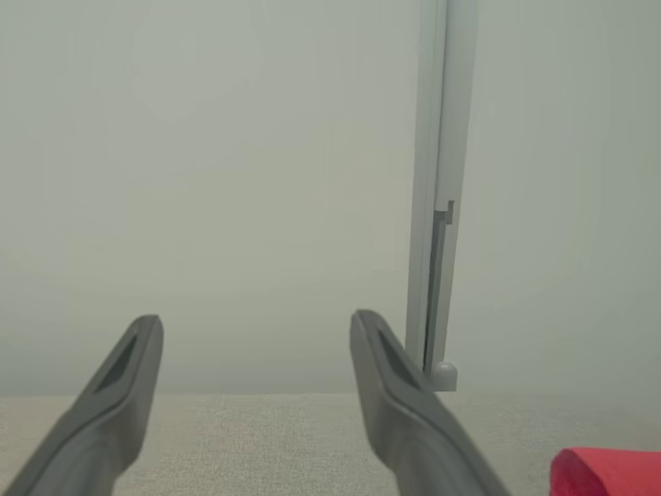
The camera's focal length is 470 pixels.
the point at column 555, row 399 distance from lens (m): 0.453
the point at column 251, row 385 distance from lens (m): 0.739
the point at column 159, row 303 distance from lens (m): 0.693
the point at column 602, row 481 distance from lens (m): 0.243
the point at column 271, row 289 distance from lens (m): 0.707
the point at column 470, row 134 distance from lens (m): 0.684
